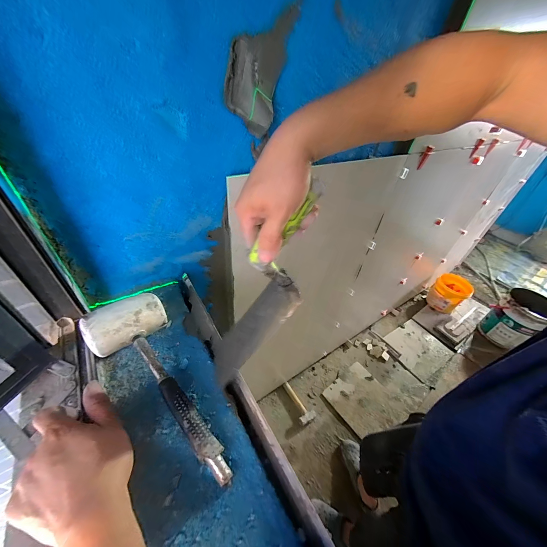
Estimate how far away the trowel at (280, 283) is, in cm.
29.4
